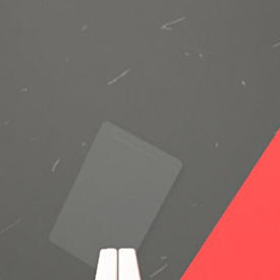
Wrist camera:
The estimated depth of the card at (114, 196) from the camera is twenty-six centimetres.
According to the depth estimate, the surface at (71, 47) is twenty-six centimetres from the camera.
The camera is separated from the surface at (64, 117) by twenty-six centimetres.
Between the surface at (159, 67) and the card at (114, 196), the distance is eight centimetres.
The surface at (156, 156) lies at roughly twenty-five centimetres from the camera.
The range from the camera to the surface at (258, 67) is twenty-four centimetres.
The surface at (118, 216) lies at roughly twenty-six centimetres from the camera.
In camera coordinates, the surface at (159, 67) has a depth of twenty-five centimetres.
